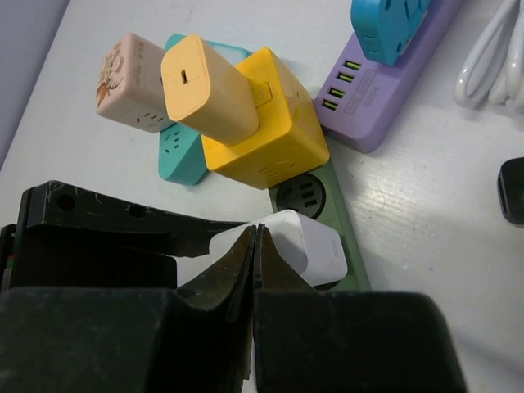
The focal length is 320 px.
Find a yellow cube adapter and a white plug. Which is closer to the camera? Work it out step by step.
Yellow cube adapter: pixel (208, 97), depth ≈ 14.2 cm
White plug: pixel (129, 90), depth ≈ 23.9 cm
Comparison: 14.2 < 23.9
Closer to the camera: yellow cube adapter
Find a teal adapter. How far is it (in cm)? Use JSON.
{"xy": [182, 167], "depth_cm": 28.3}
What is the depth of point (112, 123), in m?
0.395
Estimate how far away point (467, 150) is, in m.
0.206
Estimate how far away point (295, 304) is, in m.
0.033
